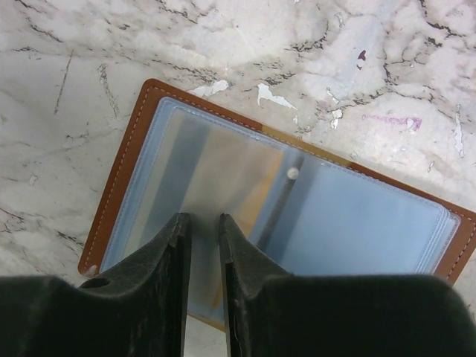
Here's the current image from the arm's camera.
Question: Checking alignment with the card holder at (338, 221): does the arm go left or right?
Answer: Right

